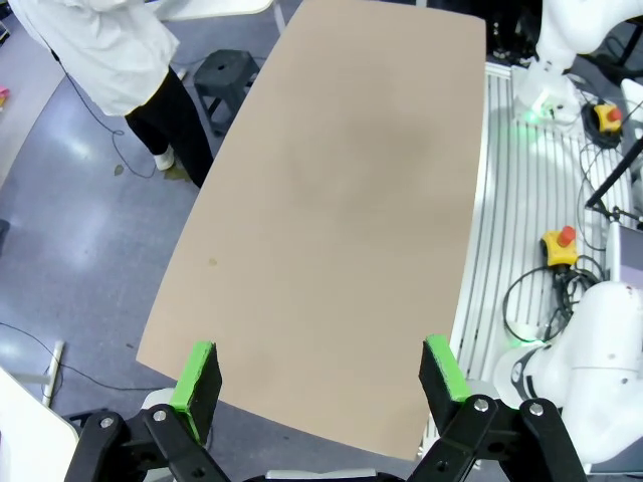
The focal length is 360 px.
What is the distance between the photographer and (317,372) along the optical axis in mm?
641

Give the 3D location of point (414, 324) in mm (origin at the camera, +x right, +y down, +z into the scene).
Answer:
(172, 142, 645)

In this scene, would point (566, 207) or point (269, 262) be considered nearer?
point (269, 262)

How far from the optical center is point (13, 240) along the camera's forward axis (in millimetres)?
2055

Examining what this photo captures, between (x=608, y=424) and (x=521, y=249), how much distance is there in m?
0.540

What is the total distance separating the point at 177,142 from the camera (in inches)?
56.53

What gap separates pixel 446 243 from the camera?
687 millimetres

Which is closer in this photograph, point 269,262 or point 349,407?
point 349,407

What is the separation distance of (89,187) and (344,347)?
2.183m

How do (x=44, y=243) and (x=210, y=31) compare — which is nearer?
(x=44, y=243)

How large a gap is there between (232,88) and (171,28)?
5.622ft

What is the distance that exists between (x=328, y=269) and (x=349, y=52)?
615mm

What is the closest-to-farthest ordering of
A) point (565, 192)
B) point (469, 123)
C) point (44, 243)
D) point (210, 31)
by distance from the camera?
point (469, 123) → point (565, 192) → point (44, 243) → point (210, 31)

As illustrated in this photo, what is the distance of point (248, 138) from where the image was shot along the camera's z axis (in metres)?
0.844

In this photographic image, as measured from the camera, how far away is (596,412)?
0.336 meters

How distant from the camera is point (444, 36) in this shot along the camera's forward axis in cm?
88.6

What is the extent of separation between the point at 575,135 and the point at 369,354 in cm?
89.4

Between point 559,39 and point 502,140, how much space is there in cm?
33.8

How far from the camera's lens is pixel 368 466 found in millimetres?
1346

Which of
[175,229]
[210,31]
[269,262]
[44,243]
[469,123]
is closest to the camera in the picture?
[269,262]

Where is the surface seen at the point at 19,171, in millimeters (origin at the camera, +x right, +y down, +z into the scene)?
(-2575, -654, 2301)

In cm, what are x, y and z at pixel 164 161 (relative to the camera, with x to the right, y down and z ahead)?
(-85.5, -47.3, 183.2)

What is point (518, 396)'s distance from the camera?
1.929 ft
